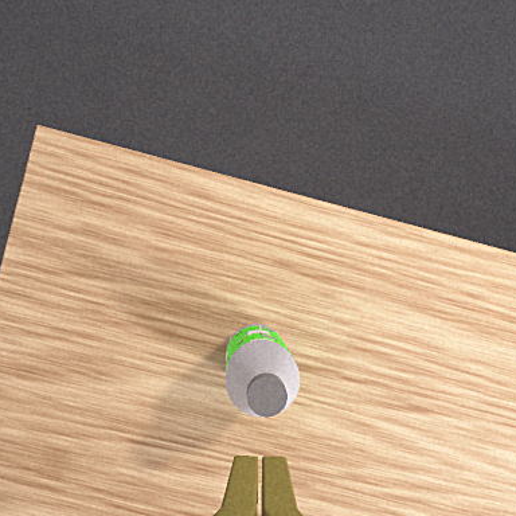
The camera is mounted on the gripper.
Left/right offset of point column 169, row 247 with respect to the end effector? No need to be exact. Reply in plain English.
The sideways correction needed to align the end effector with point column 169, row 247 is 10 centimeters to the left.
In gripper-forward terms, how far away is the bottle from the tips? No need to be exact. Reply in plain English.
Depth-wise, along the approach, the bottle lies in front of the fingers by 28 centimeters.
Tell me the distance from the camera to point column 169, row 247. No need to be exact. Reply in plain English.
From the viewpoint of this photo, point column 169, row 247 is 59 centimeters away.
